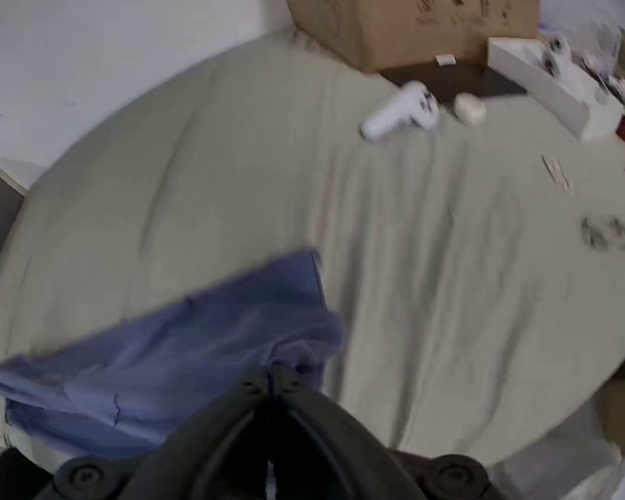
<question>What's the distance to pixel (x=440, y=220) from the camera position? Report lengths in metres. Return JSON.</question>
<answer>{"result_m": 0.267}</answer>
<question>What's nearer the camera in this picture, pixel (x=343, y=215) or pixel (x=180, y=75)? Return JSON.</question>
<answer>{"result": "pixel (x=343, y=215)"}</answer>
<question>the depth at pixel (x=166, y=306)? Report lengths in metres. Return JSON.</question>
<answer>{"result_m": 0.272}</answer>
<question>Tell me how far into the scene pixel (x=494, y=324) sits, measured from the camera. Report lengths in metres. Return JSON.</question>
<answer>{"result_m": 0.206}</answer>
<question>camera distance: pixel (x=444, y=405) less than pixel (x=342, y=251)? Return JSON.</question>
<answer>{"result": true}</answer>
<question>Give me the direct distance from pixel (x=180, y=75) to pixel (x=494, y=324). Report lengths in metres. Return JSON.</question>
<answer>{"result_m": 1.092}</answer>
